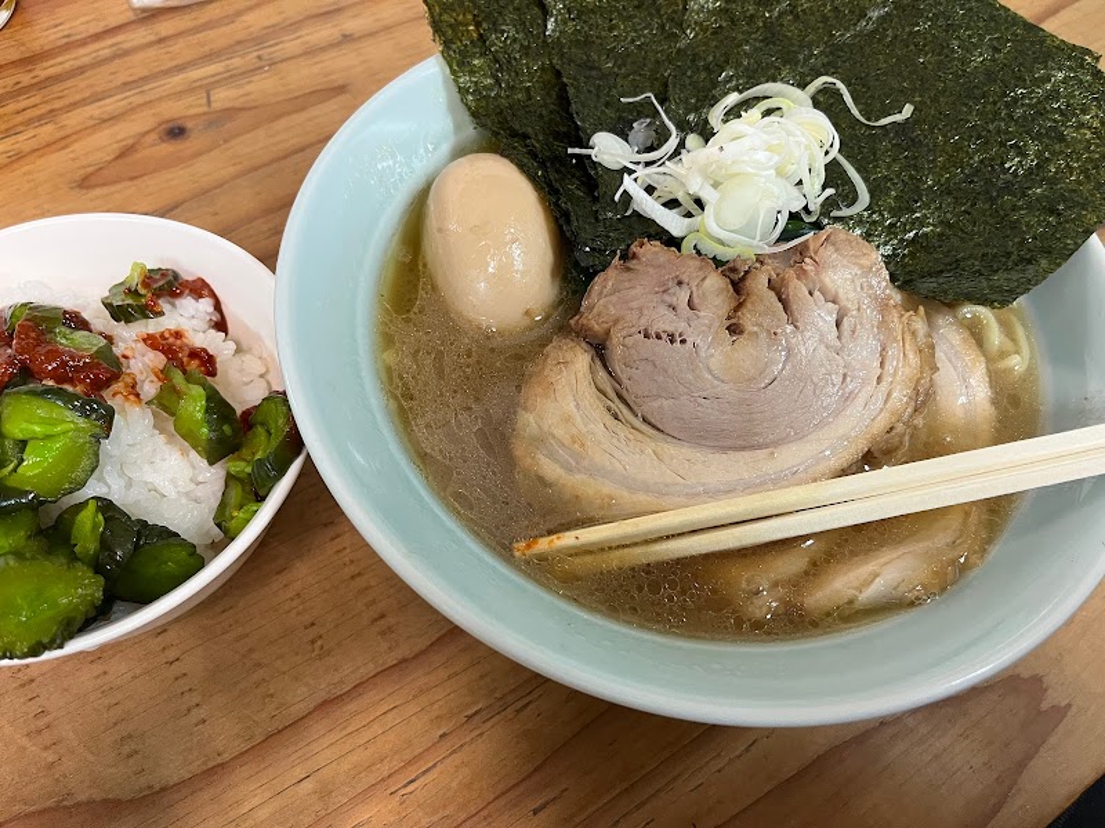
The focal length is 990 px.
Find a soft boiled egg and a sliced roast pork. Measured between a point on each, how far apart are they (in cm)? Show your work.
Soft boiled egg: pixel (492, 243), depth ≈ 27.0 cm
Sliced roast pork: pixel (724, 378), depth ≈ 24.8 cm
Difference in the image plane ≈ 7.0 cm
Depth difference = 27.0 − 24.8 = 2.2 cm
Distance = √(difference in the image plane² + depth difference²) = √(7.0² + 2.2²) = 7.3 cm
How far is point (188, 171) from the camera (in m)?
0.318
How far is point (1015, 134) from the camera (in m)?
0.257
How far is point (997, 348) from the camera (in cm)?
27.8
